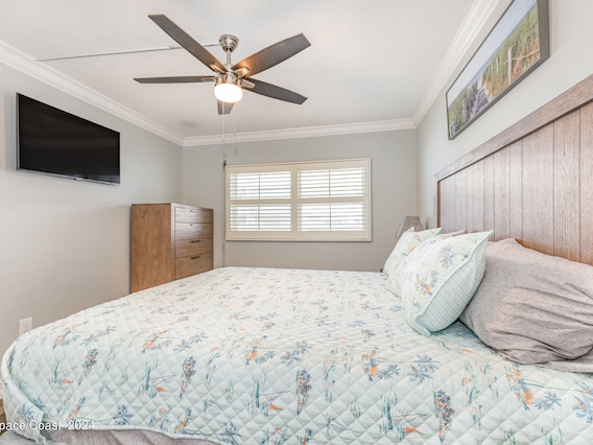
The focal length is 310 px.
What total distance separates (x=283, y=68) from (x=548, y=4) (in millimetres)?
1664

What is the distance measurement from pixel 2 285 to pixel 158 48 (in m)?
2.03

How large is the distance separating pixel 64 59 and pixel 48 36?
0.27m

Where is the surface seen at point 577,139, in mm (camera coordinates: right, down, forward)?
(987, -292, 1127)

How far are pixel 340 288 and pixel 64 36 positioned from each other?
2.51 meters

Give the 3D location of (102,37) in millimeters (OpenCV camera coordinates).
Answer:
(-1306, -1248, 2011)

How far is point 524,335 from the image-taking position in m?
0.95

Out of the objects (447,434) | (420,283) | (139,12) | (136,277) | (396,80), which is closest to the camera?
(447,434)

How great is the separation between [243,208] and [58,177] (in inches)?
86.9

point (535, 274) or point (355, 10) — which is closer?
point (535, 274)

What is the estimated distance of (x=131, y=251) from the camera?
135 inches

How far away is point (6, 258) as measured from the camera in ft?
7.07

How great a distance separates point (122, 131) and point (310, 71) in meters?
2.21

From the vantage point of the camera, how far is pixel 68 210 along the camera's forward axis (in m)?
2.67

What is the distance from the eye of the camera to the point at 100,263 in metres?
3.03

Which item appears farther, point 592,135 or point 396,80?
point 396,80

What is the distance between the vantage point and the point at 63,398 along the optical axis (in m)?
1.05

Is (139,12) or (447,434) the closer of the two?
(447,434)

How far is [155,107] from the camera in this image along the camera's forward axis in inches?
128

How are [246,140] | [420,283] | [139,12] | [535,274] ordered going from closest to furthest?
[535,274] → [420,283] → [139,12] → [246,140]

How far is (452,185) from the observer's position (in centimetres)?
247

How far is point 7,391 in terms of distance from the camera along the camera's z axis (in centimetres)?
106

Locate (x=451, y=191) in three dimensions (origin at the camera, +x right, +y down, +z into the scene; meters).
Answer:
(1.22, -0.24, 2.49)
